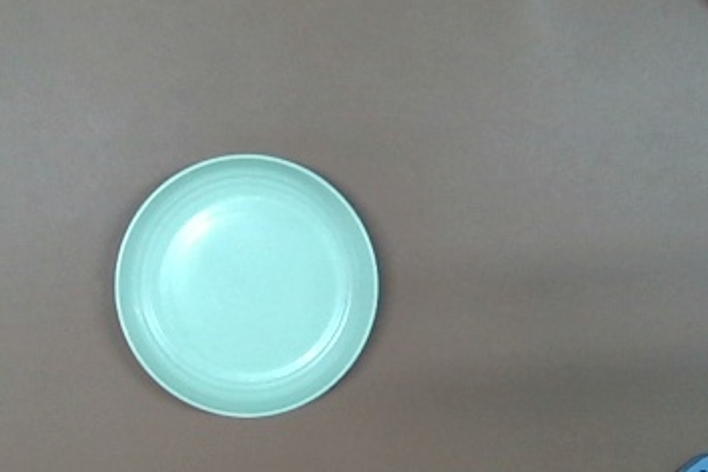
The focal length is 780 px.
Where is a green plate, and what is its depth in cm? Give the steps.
Position in the image: (245, 278)
Edges: (122, 244), (369, 327)
Apparent size = sqrt((369 - 122)^2 + (327 - 244)^2) = 261 px
Real size: about 20.0 cm
Distance = focal length * real size / apparent size = 780 * 20.0 / 261 = 59.8 cm
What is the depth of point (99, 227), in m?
0.612
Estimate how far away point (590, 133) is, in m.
0.602
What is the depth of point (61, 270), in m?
0.616
